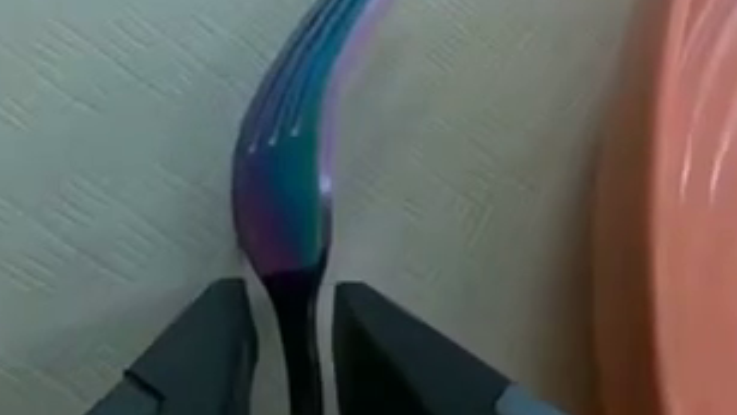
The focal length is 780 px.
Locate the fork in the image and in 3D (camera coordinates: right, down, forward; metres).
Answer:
(289, 193), at (-0.011, -0.002, 0.107)

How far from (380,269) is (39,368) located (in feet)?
0.176

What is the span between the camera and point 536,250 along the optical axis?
0.139 metres

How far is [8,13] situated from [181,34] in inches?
0.99

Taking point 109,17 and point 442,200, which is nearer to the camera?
point 109,17

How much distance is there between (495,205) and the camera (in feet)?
0.449

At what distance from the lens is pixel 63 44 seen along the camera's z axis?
0.104m

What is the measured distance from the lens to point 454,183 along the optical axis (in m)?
0.134

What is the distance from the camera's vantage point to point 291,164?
10.8 centimetres

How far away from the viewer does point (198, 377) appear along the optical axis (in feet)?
0.243

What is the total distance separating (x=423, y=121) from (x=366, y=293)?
4.2cm

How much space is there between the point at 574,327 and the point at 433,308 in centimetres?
2.7

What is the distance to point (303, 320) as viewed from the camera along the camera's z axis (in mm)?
105

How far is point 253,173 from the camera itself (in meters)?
0.108

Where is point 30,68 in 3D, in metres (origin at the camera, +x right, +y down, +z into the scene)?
(-0.047, -0.019, 0.101)

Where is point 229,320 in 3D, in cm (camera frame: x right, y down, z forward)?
(-1.6, 1.3, 9.0)

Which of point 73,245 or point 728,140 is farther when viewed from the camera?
point 728,140

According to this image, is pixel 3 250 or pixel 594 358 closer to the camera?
pixel 3 250
